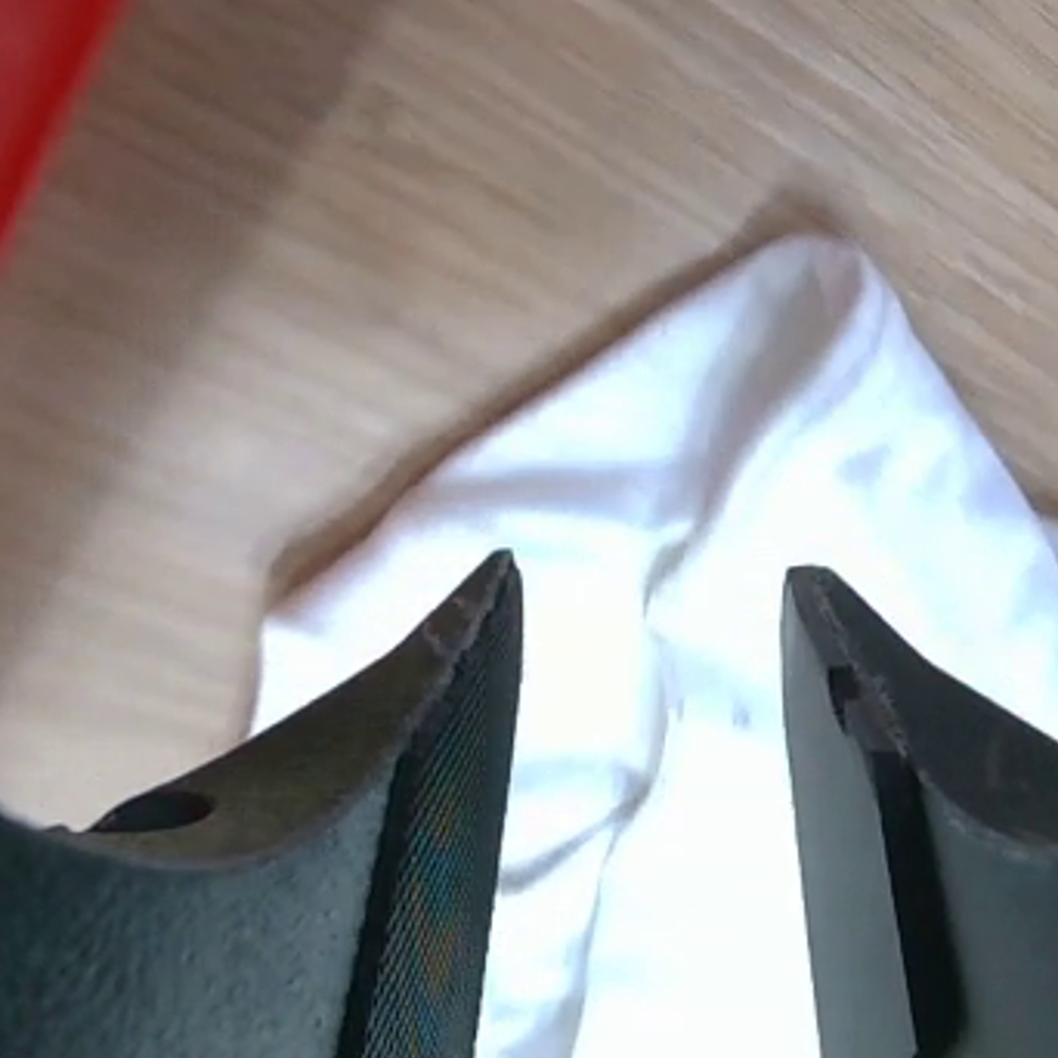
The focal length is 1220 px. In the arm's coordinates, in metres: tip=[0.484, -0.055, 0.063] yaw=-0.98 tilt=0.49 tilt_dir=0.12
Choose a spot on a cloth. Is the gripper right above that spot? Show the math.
Cloth: pixel (778, 428)
Where the gripper would land: (589, 430)
Gap right in the picture ≈ 0.031 m
Gap up in the picture ≈ -0.003 m
Picture right, in the arm's axes = (cos(yaw), sin(yaw)) = (cos(-0.98), sin(-0.98)) = (0.557, -0.830)
Picture up, in the arm's axes = (-sin(yaw), cos(yaw)) = (0.830, 0.557)
Move = gap right × picture right + gap up × picture up = 0.031 × (0.557, -0.830) + (-0.003) × (0.830, 0.557) = (0.015, -0.027) m
Target = tip + move = (0.484, -0.055) + (0.015, -0.027) = (0.499, -0.082) m
Distance to move = √(0.015² + (-0.027)²) = 0.031 m
Lined up (within 0.02 m)? 0.031 ≥ 0.02, so no
